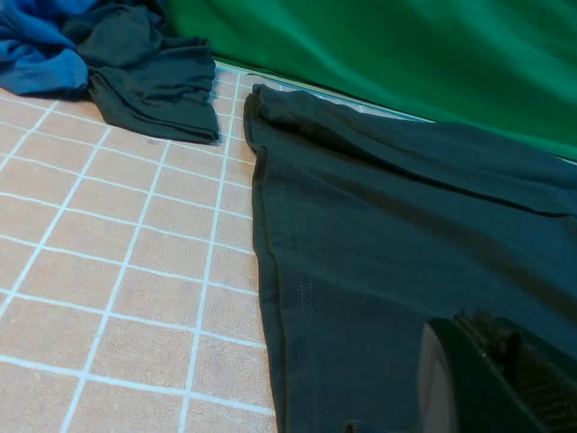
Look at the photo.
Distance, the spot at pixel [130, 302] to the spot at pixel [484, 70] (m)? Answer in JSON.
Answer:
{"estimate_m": 0.519}
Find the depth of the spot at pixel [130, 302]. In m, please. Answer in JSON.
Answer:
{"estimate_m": 0.288}
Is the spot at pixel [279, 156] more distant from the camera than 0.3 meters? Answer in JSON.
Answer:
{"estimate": true}
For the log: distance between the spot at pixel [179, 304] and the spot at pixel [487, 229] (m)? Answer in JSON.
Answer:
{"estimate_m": 0.291}
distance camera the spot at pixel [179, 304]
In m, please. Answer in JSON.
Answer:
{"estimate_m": 0.299}
